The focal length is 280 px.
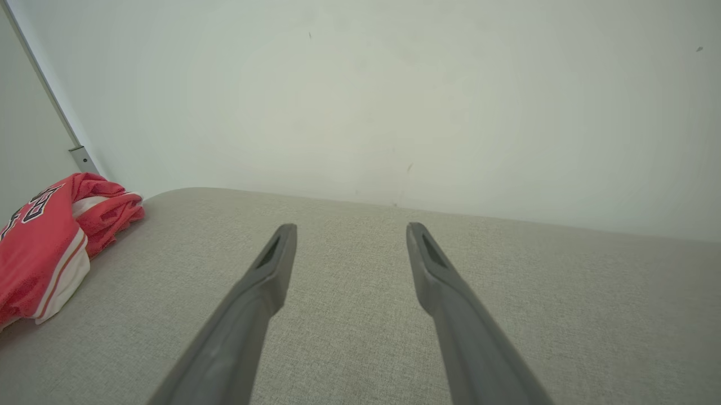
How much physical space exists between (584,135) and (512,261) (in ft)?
0.951

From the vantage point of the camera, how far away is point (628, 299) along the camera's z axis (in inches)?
8.86

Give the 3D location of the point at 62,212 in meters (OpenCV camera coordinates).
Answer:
(-0.345, 0.014, 0.305)

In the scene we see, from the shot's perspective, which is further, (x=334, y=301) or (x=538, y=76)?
(x=538, y=76)

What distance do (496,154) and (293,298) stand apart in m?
0.411

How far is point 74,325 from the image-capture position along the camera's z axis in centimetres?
24.9

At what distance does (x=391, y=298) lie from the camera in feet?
0.805

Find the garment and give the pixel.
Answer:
[39,242]

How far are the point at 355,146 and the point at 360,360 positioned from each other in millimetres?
429

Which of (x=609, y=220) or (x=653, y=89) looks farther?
(x=609, y=220)

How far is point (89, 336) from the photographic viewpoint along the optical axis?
0.778 ft

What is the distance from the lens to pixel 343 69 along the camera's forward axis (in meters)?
0.499

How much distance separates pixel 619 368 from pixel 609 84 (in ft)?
1.284

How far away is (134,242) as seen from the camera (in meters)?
0.365

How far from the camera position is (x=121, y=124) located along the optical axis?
31.01 inches

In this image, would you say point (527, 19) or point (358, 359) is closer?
point (358, 359)

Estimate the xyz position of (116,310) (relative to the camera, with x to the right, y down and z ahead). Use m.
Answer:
(-0.236, 0.108, 0.259)

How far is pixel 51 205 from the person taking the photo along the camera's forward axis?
0.315 m
